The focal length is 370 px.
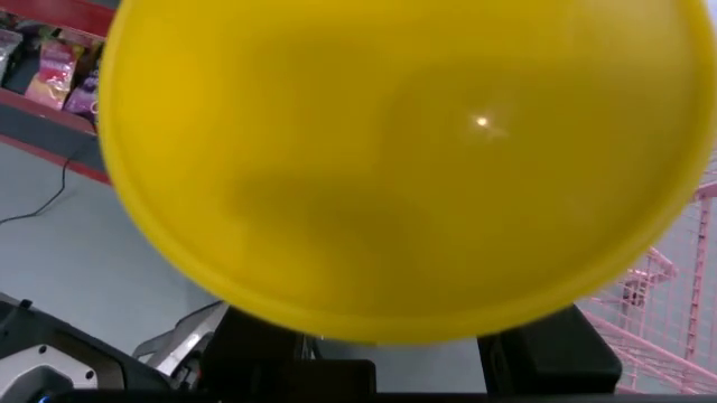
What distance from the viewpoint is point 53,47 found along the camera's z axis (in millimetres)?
877

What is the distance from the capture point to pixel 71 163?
49.61 inches

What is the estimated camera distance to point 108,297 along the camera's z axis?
3.967 feet

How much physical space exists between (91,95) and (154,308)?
67.5cm

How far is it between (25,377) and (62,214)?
1.192 metres

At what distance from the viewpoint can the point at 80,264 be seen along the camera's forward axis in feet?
4.102

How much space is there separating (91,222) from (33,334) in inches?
42.51

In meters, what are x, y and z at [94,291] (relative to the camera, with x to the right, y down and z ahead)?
(-0.851, 0.288, 1.219)

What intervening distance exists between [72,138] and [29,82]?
419mm

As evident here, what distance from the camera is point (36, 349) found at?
37.3 cm

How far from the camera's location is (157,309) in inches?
46.55

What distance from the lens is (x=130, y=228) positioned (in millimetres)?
1265

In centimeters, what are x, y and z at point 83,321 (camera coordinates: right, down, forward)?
(-87.0, 38.0, 119.6)

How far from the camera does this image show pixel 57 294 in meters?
1.229

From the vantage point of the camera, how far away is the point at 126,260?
1237 millimetres

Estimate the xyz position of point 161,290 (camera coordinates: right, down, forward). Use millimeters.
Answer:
(-620, 280, 1197)

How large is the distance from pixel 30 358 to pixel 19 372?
0.041ft

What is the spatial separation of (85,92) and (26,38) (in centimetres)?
25.0
